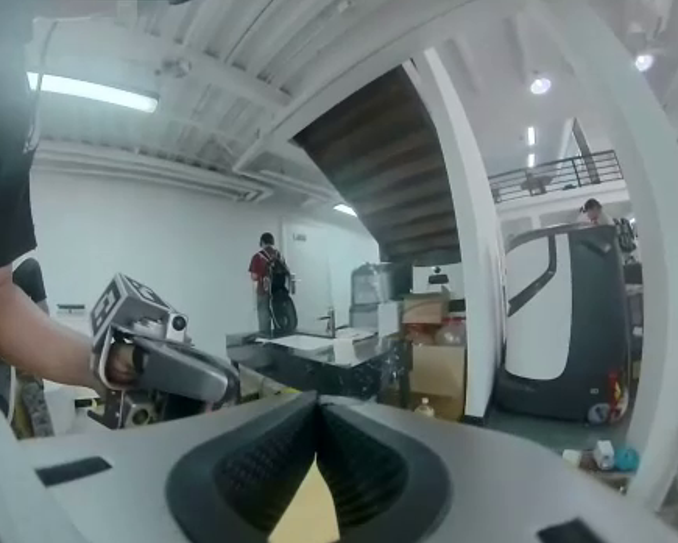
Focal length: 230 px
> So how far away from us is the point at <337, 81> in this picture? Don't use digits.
one hundred fifty-two centimetres
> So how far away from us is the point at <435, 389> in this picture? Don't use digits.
one hundred nine centimetres
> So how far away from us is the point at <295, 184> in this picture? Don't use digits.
three hundred eight centimetres
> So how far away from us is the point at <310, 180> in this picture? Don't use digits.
three hundred twenty-one centimetres
